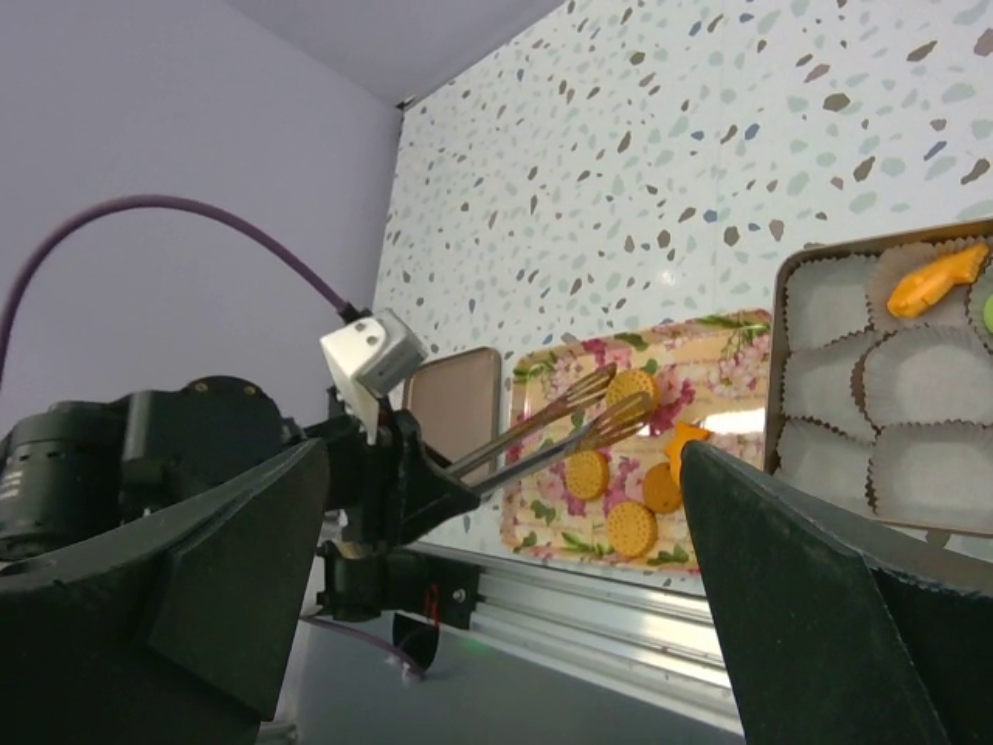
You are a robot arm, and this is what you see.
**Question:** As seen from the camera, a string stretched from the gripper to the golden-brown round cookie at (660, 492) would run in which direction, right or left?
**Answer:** right

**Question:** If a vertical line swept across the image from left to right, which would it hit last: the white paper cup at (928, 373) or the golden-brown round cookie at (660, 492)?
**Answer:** the white paper cup

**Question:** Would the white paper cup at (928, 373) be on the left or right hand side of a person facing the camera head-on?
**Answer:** left

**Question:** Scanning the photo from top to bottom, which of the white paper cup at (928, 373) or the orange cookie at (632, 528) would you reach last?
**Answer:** the orange cookie

